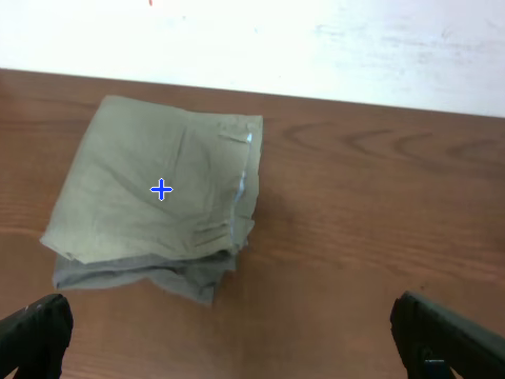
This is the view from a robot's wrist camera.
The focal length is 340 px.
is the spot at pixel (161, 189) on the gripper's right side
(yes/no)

no

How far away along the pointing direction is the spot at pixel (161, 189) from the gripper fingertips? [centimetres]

approx. 38.1 cm

